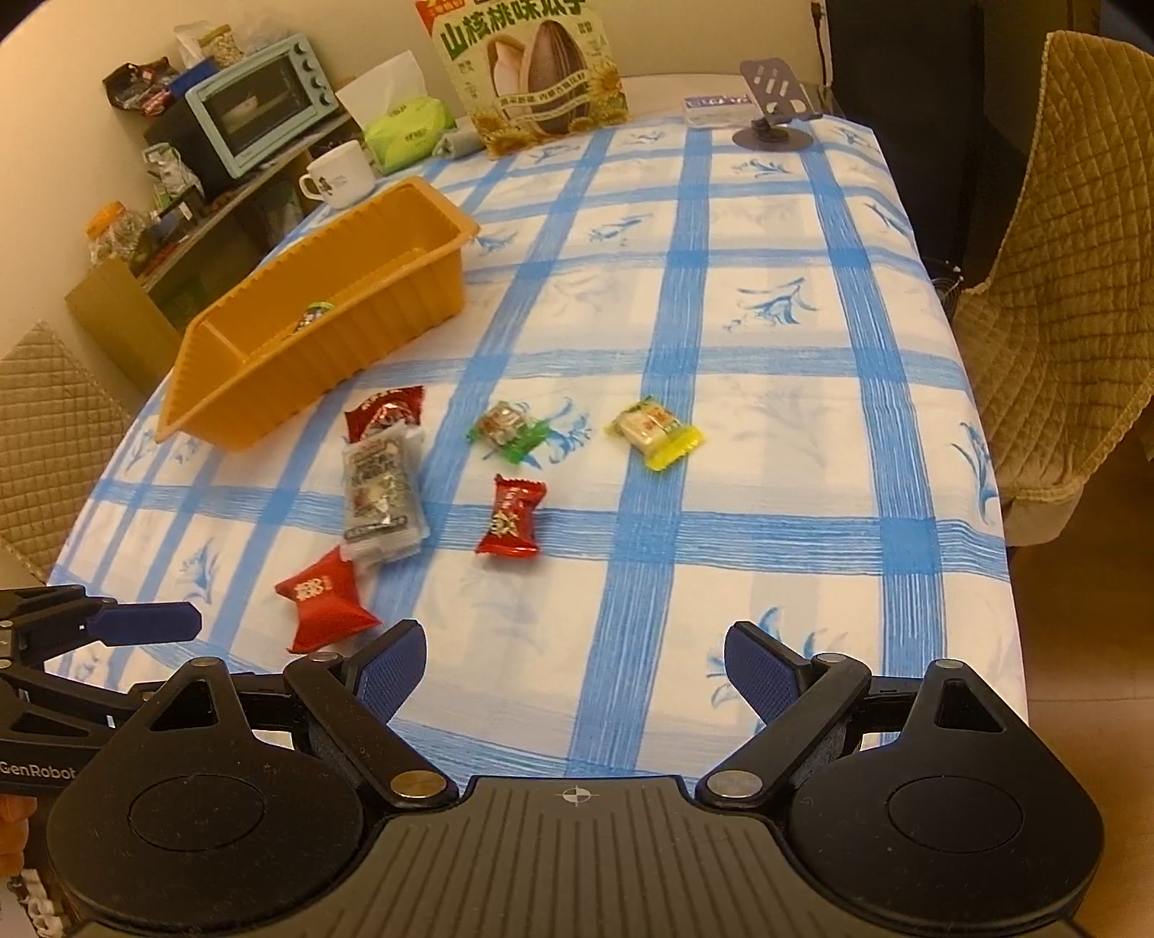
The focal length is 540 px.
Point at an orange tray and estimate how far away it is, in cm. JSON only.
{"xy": [404, 303], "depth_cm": 33.7}
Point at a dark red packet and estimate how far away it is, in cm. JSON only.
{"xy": [384, 413], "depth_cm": 31.3}
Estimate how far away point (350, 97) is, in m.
0.59
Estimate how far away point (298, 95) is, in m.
1.02
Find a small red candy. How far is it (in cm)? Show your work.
Location: (511, 519)
Edge pixels: (505, 558), (518, 479)
Apparent size = √((518 − 505)² + (558 − 479)²) = 80 px
Real size ≈ 3.7 cm
Depth = focal length × real size / apparent size = 540 × 3.7 / 80 = 25.0 cm
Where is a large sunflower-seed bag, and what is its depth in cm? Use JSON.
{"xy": [534, 72], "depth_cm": 48.6}
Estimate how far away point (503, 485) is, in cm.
25.2
